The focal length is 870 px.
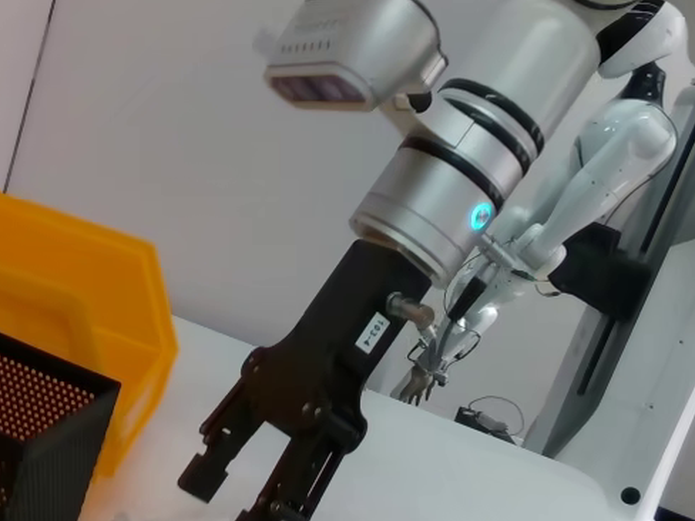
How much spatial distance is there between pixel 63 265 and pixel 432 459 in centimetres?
32.0

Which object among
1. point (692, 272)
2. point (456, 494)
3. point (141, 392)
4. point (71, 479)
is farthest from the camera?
point (692, 272)

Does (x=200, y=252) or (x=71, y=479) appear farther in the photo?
(x=200, y=252)

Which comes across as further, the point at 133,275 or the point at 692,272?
the point at 692,272

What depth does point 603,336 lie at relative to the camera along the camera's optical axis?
6.663ft

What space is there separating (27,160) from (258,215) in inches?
8.67

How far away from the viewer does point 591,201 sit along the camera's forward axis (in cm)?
182.8

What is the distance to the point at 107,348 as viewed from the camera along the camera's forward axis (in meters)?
0.53

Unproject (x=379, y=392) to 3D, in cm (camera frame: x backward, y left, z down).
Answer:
(-84.1, -3.1, 12.9)

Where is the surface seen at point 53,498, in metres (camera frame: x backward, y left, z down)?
(-0.313, 0.107, 0.087)

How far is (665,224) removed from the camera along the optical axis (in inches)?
76.52

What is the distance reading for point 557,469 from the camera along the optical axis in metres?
0.75

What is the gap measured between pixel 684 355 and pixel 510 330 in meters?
0.80

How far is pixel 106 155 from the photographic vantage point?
2.657 ft

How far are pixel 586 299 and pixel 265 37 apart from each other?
4.551ft

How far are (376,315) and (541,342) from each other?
236.6cm

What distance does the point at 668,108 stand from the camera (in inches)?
90.76

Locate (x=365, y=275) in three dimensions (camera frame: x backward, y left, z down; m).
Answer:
(-0.409, -0.008, 0.007)

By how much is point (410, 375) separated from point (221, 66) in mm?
1368

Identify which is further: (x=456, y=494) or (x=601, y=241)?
(x=601, y=241)

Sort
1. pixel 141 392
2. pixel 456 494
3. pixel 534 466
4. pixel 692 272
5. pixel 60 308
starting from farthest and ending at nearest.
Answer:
pixel 692 272 → pixel 534 466 → pixel 456 494 → pixel 141 392 → pixel 60 308

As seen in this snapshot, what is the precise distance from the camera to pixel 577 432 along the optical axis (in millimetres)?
2033

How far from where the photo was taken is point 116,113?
80.2 cm
